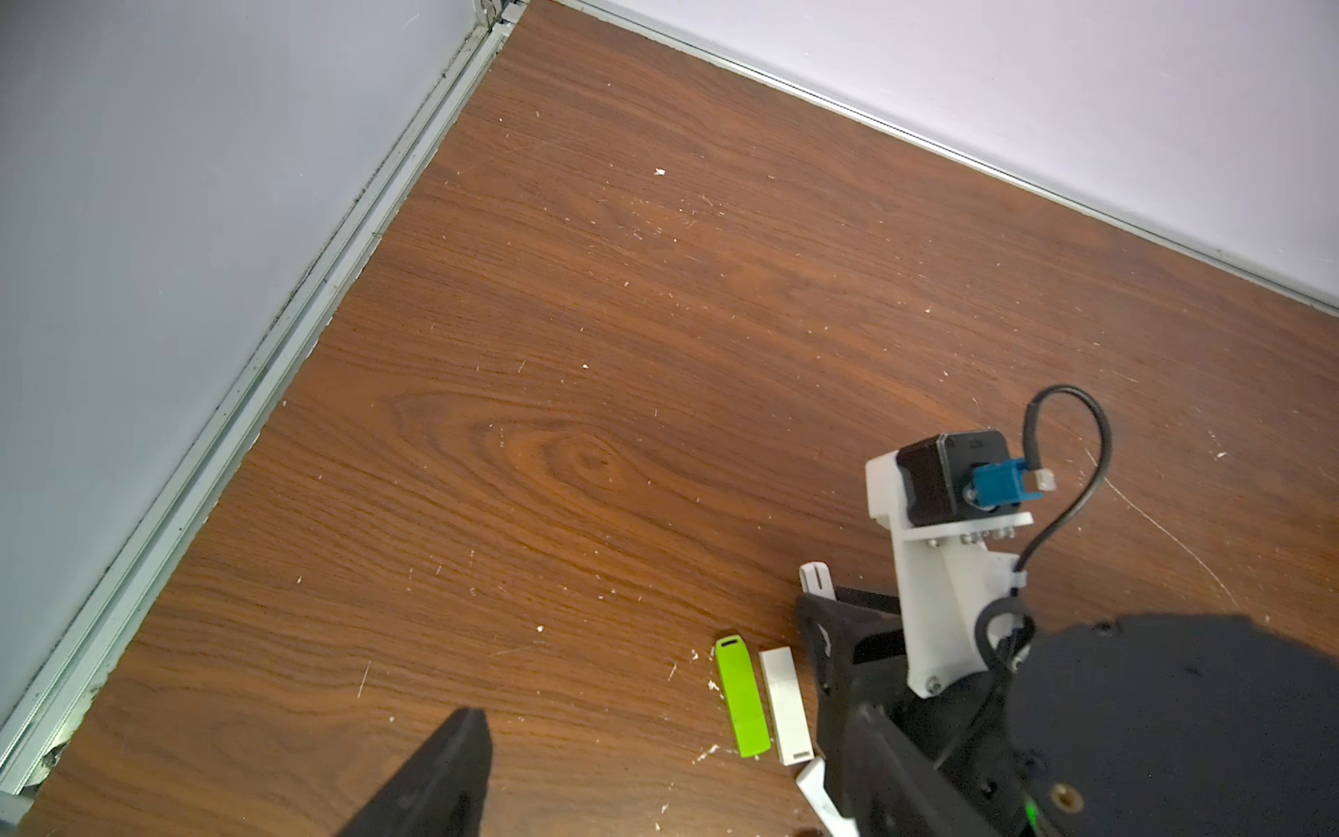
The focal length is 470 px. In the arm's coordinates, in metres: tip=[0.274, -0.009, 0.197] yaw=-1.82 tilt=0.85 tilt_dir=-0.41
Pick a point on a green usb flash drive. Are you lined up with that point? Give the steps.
Green usb flash drive: pixel (732, 652)
Spot straight below the gripper: (612, 661)
Error right in the image ≈ 0.067 m
Error up in the image ≈ 0.004 m
Image right, in the arm's axes = (cos(yaw), sin(yaw)) = (cos(-1.82), sin(-1.82)) = (-0.247, -0.969)
Image up, in the arm's axes = (-sin(yaw), cos(yaw)) = (0.969, -0.247)
Move = error right × image right + error up × image up = 0.067 × (-0.247, -0.969) + 0.004 × (0.969, -0.247) = (-0.013, -0.066) m
Goal = tip + move = (0.274, -0.009) + (-0.013, -0.066) = (0.261, -0.075) m
Distance to move = √((-0.013)² + (-0.066)²) = 0.067 m
Lined up (within 0.02 m)? 0.067 ≥ 0.02, so no
